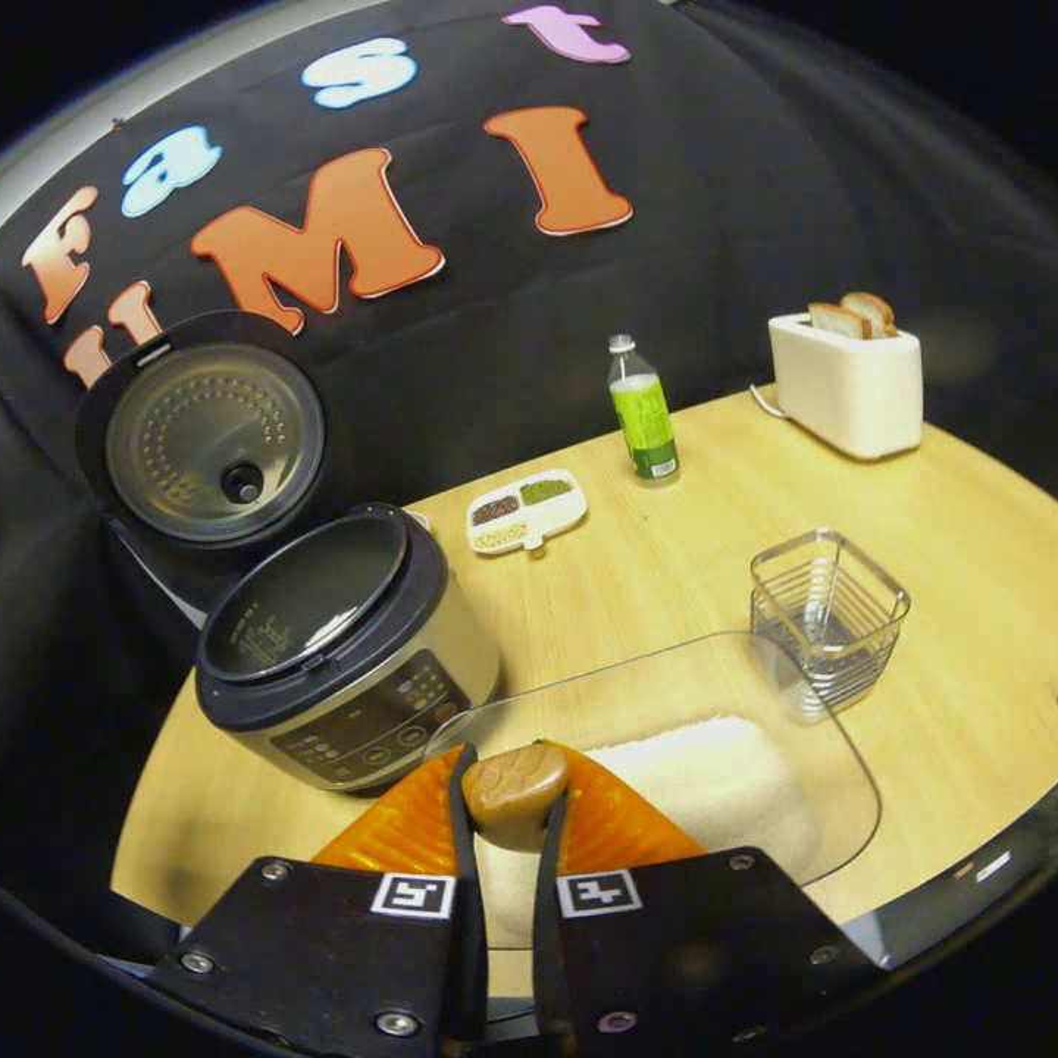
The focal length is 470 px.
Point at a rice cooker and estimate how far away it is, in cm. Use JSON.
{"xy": [341, 669], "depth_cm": 25.0}
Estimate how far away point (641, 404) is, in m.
0.52
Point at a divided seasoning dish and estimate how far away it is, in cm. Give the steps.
Position in the image: (526, 510)
Endpoints: (467, 539), (582, 493)
Size in the image = √((582 - 467)² + (539 - 493)²) = 124 px
Real size ≈ 16.5 cm
Depth = focal length × real size / size in the image = 470 × 16.5 / 124 = 62.5 cm
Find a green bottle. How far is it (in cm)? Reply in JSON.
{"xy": [642, 426], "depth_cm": 53.6}
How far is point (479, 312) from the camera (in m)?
0.66
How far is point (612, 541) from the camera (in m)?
0.52
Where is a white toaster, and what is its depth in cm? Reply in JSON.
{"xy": [851, 385], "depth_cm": 38.6}
